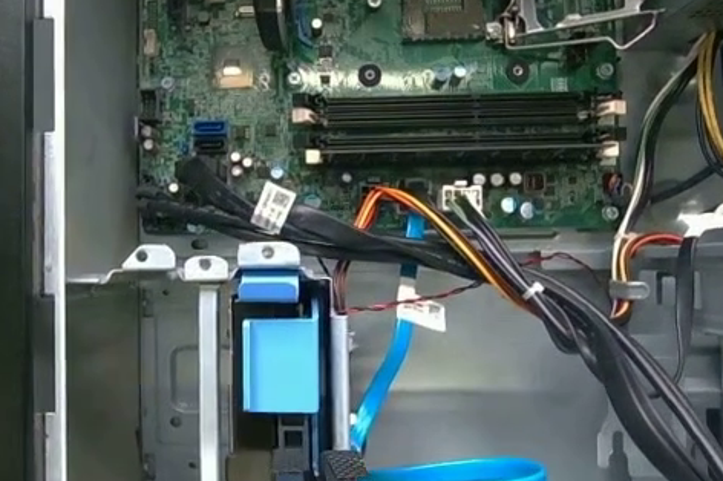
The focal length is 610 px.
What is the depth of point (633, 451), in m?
0.257
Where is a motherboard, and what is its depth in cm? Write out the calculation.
Pixel: (336, 46)
Edge pixels: (140, 50), (616, 50)
Size in the image = 616 − 140 = 476 px
True size ≈ 24.1 cm
Depth = focal length × true size ÷ size in the image = 610 × 24.1 ÷ 476 = 30.9 cm
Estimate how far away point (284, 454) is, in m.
0.170
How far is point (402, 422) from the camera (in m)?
0.322
